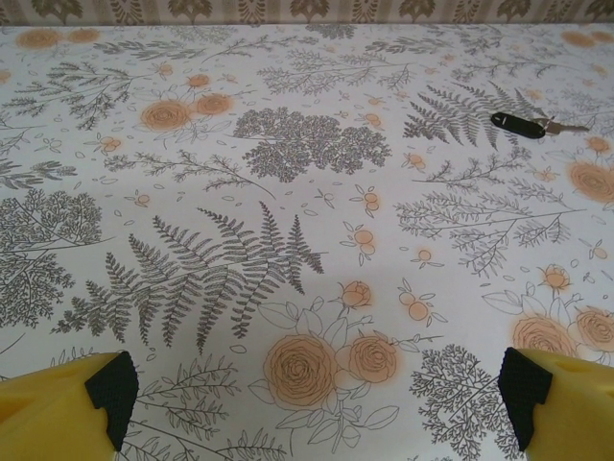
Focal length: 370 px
Prompt: what is distance of pixel (189, 60) to the camera
Roughly is fine. Tell me briefly.
Response: Estimated at 37 cm.

Prompt: Find the depth of pixel (564, 301). Roughly is fine. Tell me briefly.
Response: Maybe 24 cm.

Prompt: What's the distance between the key at (519, 124) and pixel (189, 60)? Roughly is fine. Tell me briefly.
Response: Close to 32 cm.

Prompt: What is the depth value of the key at (519, 124)? Roughly is fine. Answer in a sentence.
Response: Its depth is about 34 cm.

Prompt: Which one's nearer, pixel (101, 291) or pixel (186, 90)? Tell me briefly.
Response: pixel (101, 291)

Prompt: How far away from the viewer does pixel (104, 317) sit? Roughly is fine. Tell me briefly.
Response: Roughly 21 cm from the viewpoint.

Prompt: In three-dimensional space, how far apart are pixel (104, 317) and pixel (304, 171)? Roughly is fine. Tell me briefly.
Response: Around 17 cm, point to point.

